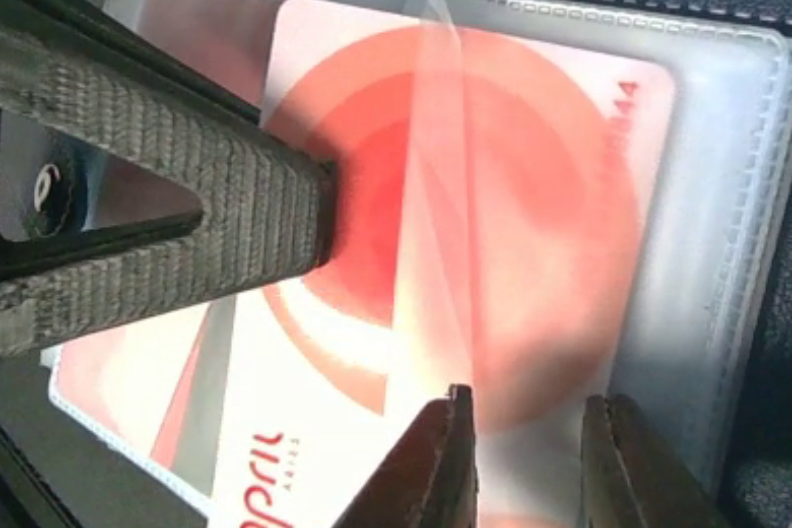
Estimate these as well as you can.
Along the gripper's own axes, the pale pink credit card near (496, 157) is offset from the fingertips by zero centimetres left, three centimetres up and two centimetres forward.
